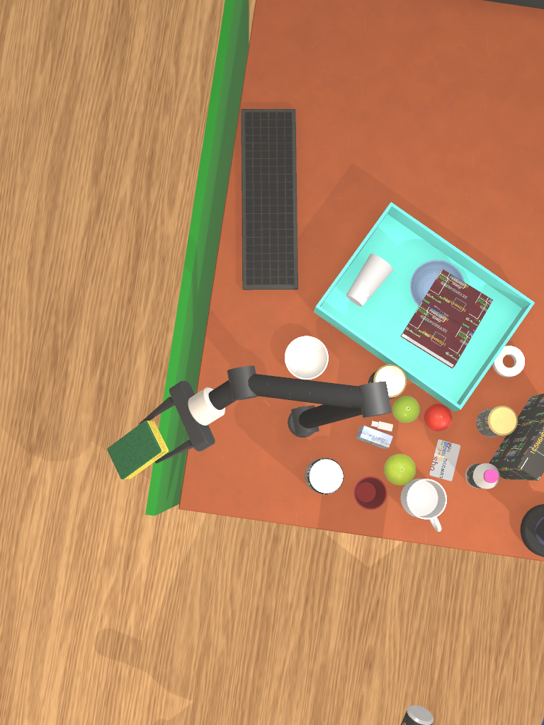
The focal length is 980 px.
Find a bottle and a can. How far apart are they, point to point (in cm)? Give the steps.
Bottle: at (482, 476), depth ≈ 215.5 cm
Can: at (496, 421), depth ≈ 216.3 cm
Offset across the image ≈ 12.3 cm
Depth offset = 216.3 − 215.5 = 0.8 cm
Distance = √(offset across the image² + depth offset²) = √(12.3² + 0.8²) = 12.3 cm
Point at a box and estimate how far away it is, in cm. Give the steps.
Location: (374, 437)
Edges: (358, 431), (390, 443)
Size in pixels = √((390 − 358)² + (443 − 431)²) = 34 px
Real size ≈ 7.4 cm
Depth = focal length × real size / size in pixels = 980 × 7.4 / 34 = 213.3 cm
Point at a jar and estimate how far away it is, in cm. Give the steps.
Location: (324, 476)
Edges: (304, 476), (343, 476)
Size in pixels = 343 − 304 = 39 px
Real size ≈ 8.4 cm
Depth = focal length × real size / size in pixels = 980 × 8.4 / 39 = 211.1 cm
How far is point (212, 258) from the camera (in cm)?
263.1
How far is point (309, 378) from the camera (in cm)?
226.0
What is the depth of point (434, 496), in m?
2.259
